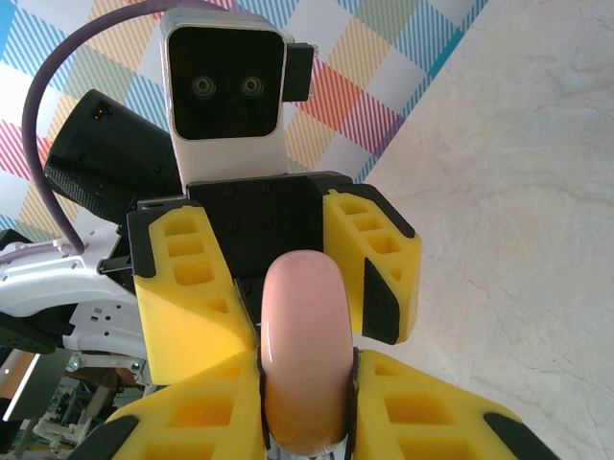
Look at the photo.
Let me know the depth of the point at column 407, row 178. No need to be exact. Roughly 0.58 m.
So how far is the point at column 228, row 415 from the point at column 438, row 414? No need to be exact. Roughly 0.04 m.
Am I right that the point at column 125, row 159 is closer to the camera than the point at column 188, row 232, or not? No.
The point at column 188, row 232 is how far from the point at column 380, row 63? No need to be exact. Roughly 0.64 m.
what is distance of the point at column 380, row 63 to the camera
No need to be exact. Roughly 0.67 m.
